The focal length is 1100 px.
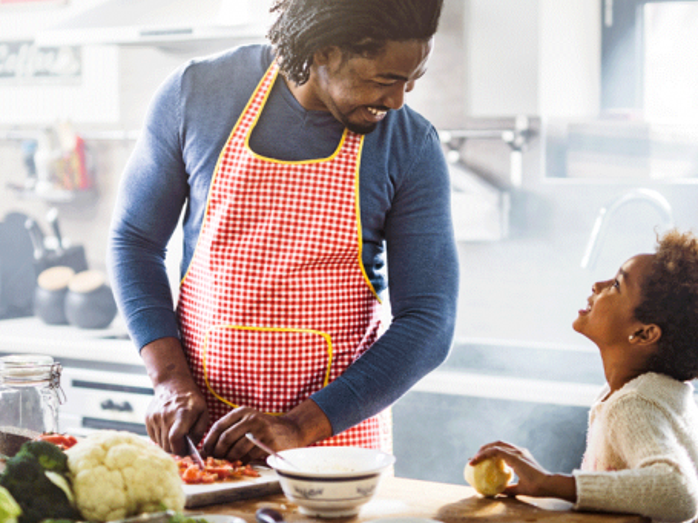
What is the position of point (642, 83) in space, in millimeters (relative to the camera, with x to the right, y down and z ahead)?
(870, -528, 3270)

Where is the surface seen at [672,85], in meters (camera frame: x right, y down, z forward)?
(0.95, -0.52, 3.24)

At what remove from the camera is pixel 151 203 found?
5.73 ft

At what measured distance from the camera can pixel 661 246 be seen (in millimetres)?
1696

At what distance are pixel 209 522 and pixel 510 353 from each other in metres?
2.14

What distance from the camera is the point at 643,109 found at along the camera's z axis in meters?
3.25

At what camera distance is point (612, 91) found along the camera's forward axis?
330 cm

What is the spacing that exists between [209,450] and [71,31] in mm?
2209

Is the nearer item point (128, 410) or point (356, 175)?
point (356, 175)

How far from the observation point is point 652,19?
323 centimetres

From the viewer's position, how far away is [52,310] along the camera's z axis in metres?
3.67

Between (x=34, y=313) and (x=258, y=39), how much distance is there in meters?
1.36

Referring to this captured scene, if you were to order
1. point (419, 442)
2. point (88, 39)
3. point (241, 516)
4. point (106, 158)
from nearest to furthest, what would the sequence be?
point (241, 516) < point (419, 442) < point (88, 39) < point (106, 158)

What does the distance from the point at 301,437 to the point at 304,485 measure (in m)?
0.28

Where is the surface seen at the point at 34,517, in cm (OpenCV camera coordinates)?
(-31, 26, 110)

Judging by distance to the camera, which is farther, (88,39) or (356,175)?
(88,39)

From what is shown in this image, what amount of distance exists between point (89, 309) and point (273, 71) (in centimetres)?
203

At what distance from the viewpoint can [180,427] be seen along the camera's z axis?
1.56 metres

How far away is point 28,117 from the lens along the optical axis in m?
4.18

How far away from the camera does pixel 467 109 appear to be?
327 centimetres

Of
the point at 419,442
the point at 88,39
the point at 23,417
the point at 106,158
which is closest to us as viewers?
the point at 23,417

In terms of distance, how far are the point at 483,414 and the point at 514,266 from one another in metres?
0.72

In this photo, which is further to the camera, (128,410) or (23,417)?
(128,410)
